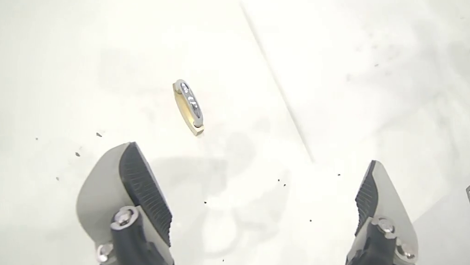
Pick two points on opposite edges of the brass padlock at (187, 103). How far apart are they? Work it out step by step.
Actual size ≈ 5.2 cm
Edges: (177, 80), (201, 133)
Size in pixels = √((201 − 177)² + (133 − 80)²) = 58 px
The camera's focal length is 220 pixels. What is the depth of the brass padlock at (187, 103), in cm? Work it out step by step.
Depth = focal length × actual size ÷ size in pixels = 220 × 5.2 ÷ 58 = 19.7 cm
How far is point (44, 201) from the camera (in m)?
0.176
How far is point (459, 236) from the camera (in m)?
1.282
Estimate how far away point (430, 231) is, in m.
1.179
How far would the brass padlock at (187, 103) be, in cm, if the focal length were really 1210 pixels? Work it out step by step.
Depth = focal length × actual size ÷ size in pixels = 1210 × 5.2 ÷ 58 = 108.5 cm
